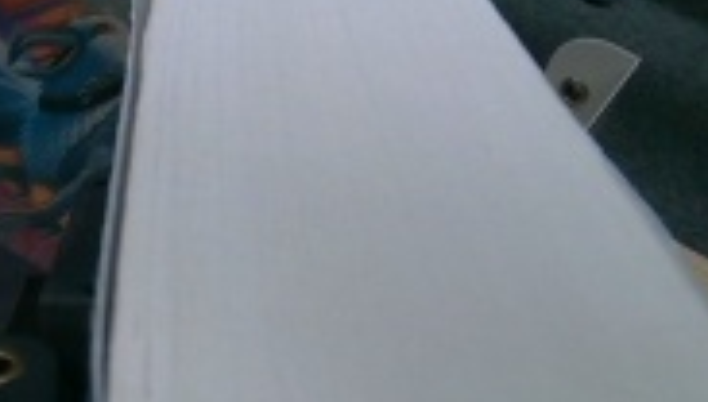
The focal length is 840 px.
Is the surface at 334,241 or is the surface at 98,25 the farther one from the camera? the surface at 98,25
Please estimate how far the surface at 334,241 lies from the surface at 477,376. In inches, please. roughly 0.7 inches
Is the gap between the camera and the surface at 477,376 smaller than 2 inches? no
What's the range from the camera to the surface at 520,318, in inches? roughly 3.0 inches
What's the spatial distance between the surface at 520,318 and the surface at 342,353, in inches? roughly 0.6 inches
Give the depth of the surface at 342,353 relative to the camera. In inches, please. roughly 2.8 inches
